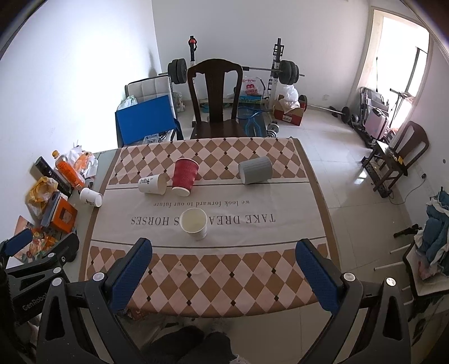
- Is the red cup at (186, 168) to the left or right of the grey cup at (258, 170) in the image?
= left
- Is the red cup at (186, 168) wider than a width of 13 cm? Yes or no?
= No
